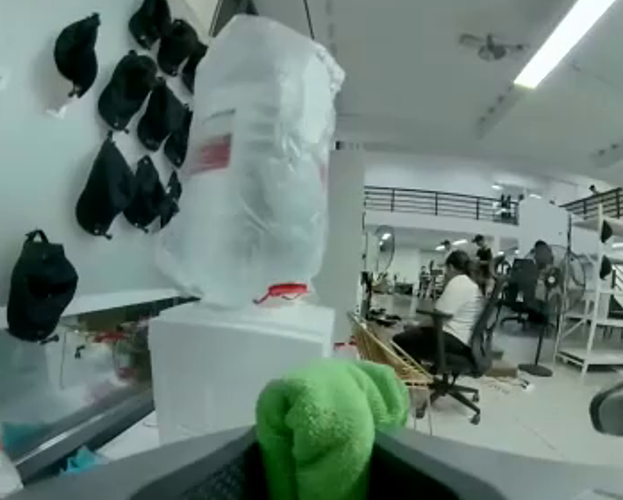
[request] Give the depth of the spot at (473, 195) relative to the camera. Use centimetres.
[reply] about 422.8 centimetres
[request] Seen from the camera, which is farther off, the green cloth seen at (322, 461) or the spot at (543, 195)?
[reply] the spot at (543, 195)
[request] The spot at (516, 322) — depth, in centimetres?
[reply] about 317.7 centimetres
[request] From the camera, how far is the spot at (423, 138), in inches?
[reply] about 141.1 inches
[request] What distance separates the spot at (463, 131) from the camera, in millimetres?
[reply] about 3212 millimetres
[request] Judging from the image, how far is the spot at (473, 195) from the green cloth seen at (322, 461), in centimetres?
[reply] about 509.1 centimetres
